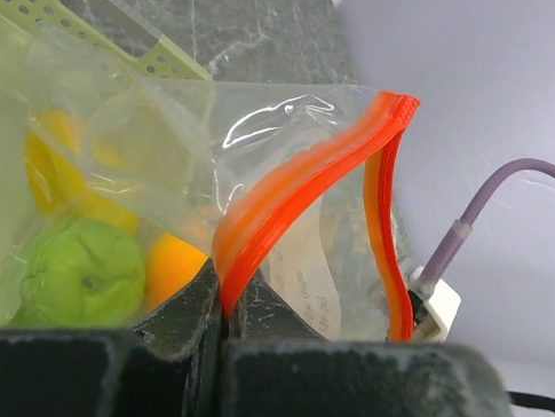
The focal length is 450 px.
Any idea how far point x=486, y=149 is from point x=323, y=41? Give it in centimetres. Tell me briefly.
=> Approximately 32.2 centimetres.
Point x=486, y=149 and point x=100, y=23: which of them is farther from the lens? Tell me briefly.
=> Point x=486, y=149.
From where this photo was taken, how far away is point x=204, y=36? Give it in centimetres. Tell me briefly.
=> 53.6 centimetres, roughly.
Seen from the camera, which is farther off, point x=323, y=41 or point x=193, y=65? Tell me briefly.
=> Point x=323, y=41, it's more distant.
